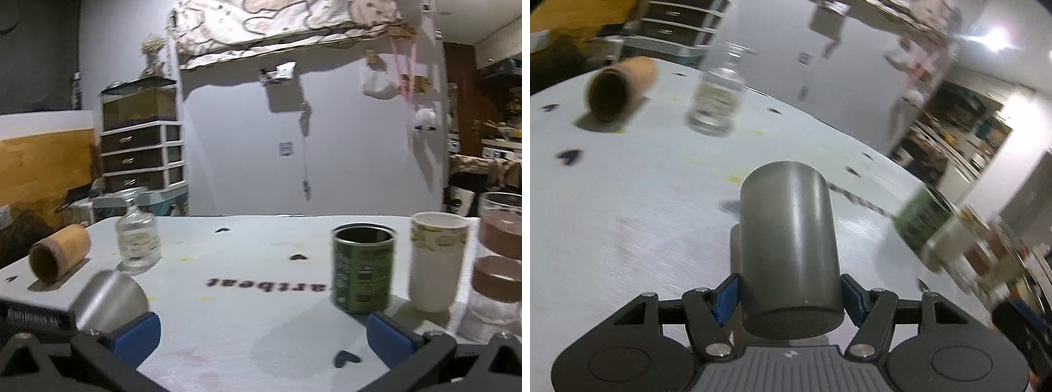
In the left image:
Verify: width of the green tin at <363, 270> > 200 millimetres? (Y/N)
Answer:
N
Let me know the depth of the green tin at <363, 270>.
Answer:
Looks like 12.2 inches.
